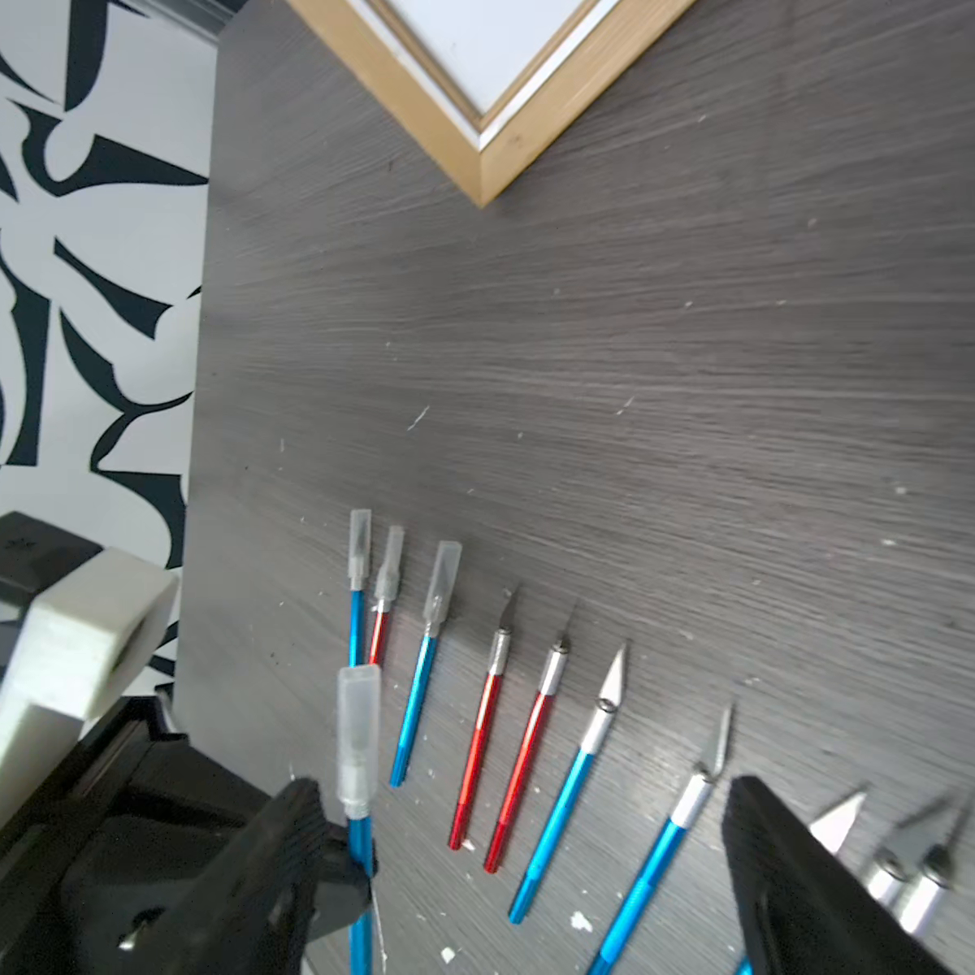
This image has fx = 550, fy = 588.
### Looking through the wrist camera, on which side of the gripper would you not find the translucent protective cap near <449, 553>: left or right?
right

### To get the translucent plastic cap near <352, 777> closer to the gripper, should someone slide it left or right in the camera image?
right

